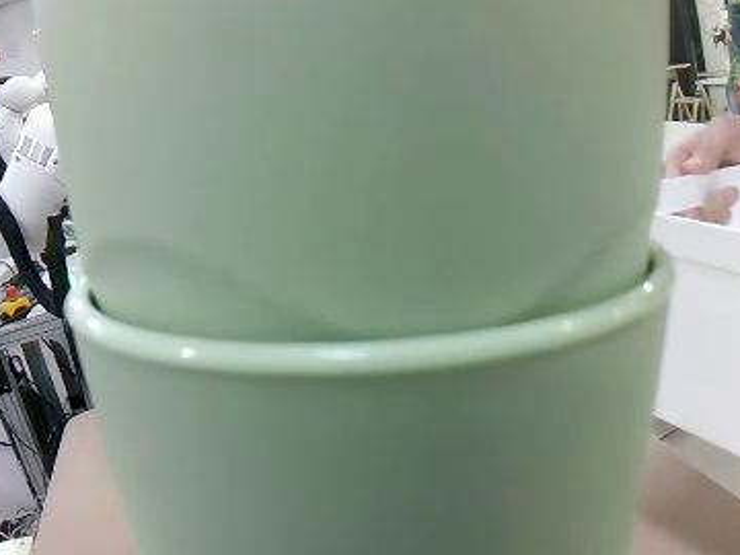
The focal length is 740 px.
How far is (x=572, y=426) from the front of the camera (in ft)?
0.23

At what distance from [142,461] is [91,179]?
0.03 metres

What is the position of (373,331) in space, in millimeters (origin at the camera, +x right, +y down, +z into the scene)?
(0, 5, 64)

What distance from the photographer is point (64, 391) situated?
2.82 meters

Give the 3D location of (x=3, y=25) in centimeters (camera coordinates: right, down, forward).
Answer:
(-260.9, -184.9, 467.1)

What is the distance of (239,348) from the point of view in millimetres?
65

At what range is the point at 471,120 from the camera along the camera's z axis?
0.198ft

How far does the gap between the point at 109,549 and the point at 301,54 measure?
69.5 cm

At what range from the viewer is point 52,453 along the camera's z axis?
8.147ft

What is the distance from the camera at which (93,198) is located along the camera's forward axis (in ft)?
0.23

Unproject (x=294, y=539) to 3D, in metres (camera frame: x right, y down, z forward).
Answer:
(-0.007, 0.026, 0.070)

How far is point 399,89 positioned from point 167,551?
5.7cm

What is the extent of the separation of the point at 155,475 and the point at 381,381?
2.9 cm

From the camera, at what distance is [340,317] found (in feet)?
0.21

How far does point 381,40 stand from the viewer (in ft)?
0.19

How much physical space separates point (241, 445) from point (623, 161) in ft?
0.15

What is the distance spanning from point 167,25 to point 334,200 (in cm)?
2.1

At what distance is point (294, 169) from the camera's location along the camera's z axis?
61mm
